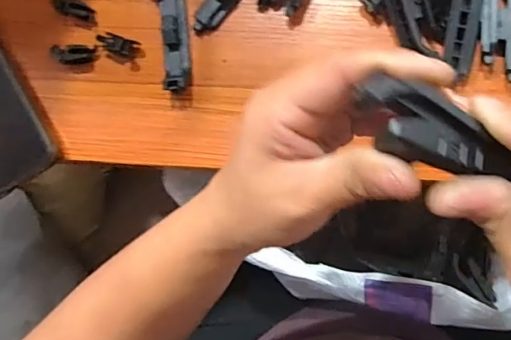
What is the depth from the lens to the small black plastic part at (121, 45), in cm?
32.9
